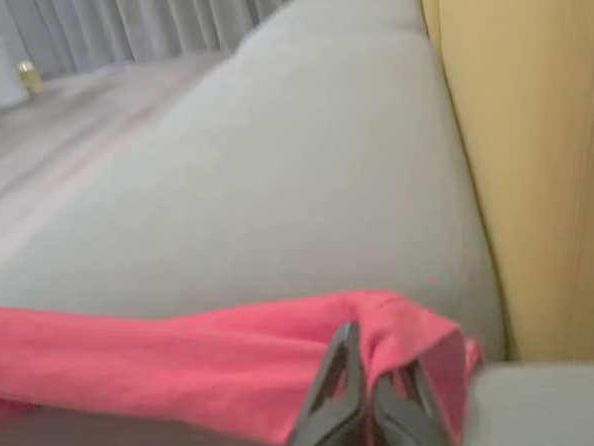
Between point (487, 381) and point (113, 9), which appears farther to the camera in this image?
point (113, 9)

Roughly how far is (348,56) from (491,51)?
0.596 m

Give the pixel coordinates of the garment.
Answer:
(73,358)

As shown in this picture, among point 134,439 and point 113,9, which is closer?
point 134,439

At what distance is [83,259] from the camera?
56.2 centimetres

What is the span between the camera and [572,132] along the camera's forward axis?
0.997ft

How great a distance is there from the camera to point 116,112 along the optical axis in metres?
2.644

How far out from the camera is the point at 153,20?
361.6 cm

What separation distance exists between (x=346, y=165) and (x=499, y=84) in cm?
20.0

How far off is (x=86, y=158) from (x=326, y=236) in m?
1.825

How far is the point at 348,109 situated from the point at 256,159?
202 mm

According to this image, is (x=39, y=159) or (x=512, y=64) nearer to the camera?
(x=512, y=64)

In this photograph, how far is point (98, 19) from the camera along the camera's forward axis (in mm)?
3670

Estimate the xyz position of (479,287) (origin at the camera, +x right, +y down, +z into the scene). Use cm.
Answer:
(17.0, 5.9, 44.4)

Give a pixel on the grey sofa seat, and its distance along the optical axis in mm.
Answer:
(323, 166), 619 mm

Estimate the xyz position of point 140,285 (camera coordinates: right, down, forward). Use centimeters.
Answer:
(-15.0, 6.2, 50.2)

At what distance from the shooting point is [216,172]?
65.5cm

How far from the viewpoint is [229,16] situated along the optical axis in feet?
11.576

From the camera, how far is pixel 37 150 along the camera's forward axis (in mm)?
2332
